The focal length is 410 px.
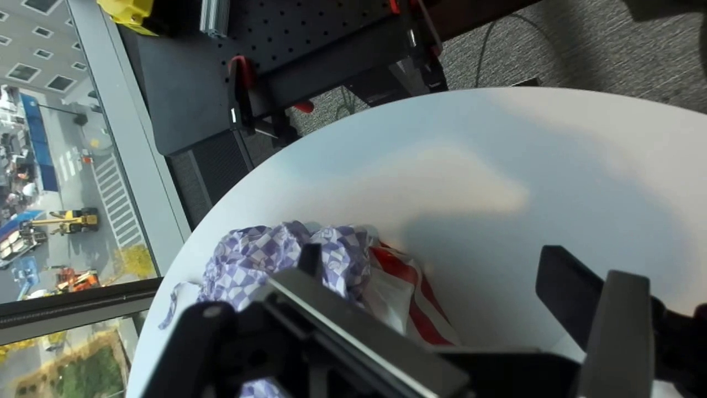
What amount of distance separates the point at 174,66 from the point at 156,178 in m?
1.16

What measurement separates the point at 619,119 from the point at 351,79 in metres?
0.29

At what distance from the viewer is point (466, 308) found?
433 millimetres

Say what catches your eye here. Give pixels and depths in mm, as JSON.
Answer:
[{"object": "dark perforated bench", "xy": [331, 43], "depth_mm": 494}]

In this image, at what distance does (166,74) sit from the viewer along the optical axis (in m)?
0.61

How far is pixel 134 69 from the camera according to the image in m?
1.72

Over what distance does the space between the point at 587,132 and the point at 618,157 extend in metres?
0.04

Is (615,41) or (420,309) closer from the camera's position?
(420,309)

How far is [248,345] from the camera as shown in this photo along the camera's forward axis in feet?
0.35

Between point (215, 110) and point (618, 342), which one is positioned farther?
point (215, 110)

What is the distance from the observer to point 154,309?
605mm

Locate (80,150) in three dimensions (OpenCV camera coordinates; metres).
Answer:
(-1.236, -0.229, 1.824)

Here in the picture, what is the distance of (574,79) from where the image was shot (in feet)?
3.65

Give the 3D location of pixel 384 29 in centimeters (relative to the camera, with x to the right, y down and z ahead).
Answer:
(3.4, -20.1, 47.3)

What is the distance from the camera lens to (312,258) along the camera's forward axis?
0.457 feet

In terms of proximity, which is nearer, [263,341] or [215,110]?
[263,341]

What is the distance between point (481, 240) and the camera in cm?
42.8

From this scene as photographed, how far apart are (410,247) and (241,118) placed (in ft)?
0.84
